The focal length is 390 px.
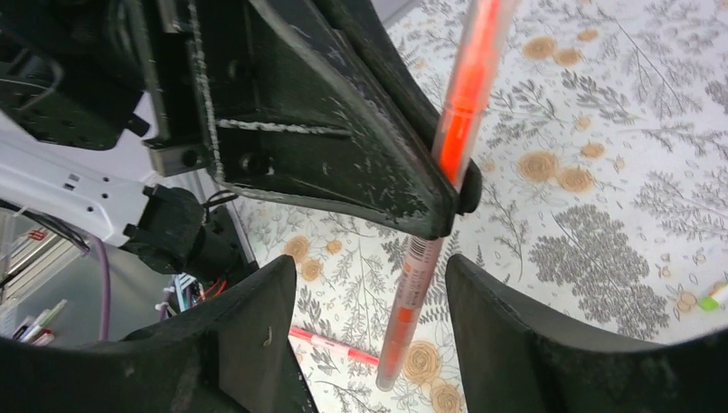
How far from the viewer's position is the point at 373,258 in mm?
448

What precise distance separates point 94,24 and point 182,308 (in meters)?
0.445

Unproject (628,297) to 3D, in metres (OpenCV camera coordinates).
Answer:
(0.223, 0.077, 0.321)

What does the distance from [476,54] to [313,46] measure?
0.042m

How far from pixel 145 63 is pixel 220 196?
51.0 centimetres

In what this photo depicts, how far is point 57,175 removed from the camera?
37.5 cm

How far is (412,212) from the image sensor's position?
105 millimetres

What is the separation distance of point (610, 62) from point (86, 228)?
0.596m

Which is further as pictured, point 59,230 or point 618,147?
point 59,230

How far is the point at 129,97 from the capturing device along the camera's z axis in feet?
0.708

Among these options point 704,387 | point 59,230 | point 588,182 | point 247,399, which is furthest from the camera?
point 59,230

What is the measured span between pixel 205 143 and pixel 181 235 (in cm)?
34.0

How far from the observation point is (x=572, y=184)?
390mm

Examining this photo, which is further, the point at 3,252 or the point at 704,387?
the point at 3,252

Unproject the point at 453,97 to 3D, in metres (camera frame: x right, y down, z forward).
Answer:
(0.022, -0.026, 0.095)

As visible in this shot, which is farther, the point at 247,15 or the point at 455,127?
the point at 247,15

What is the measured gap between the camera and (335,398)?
1.267ft

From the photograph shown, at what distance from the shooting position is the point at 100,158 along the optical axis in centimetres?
69.0

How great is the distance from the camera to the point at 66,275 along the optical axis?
70.2 cm

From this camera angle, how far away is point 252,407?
0.319 ft

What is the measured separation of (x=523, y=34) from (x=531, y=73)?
7.5 cm

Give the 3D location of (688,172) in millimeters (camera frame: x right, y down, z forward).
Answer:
(298, -31, 349)

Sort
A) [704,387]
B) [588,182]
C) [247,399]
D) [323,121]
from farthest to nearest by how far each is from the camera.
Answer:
[588,182] → [323,121] → [247,399] → [704,387]
